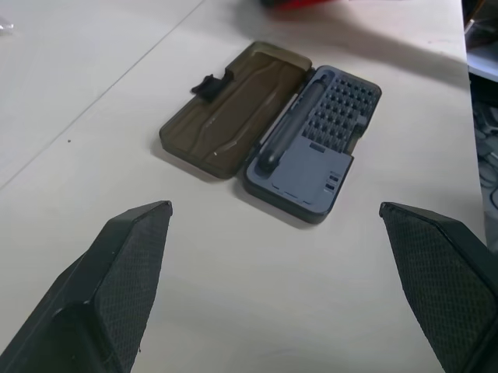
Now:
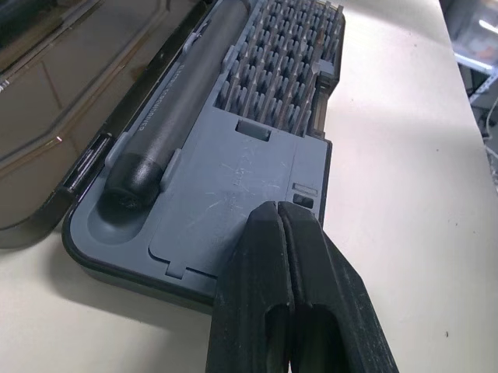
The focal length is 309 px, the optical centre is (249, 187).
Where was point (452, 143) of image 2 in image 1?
[459, 201]
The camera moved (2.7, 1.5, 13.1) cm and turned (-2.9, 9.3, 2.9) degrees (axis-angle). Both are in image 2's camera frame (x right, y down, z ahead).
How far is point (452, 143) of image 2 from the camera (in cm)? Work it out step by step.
In image 1: (459, 201)
Lens distortion: small
With the camera's turn undone = (459, 201) rotated by (2.9, -9.3, -2.9) degrees = (392, 176)
Parallax in x = 392 − 452 = -60 px
Pixels from centre = 392 − 249 = 143 px
Depth = (focal length × move right − pixels from centre × move ahead) ÷ parallax = (309 × 2.7 − 143 × 13.1) ÷ (-60) = (834.3 − 1873.3) ÷ (-60) = -1039 ÷ (-60) = 17.3 cm
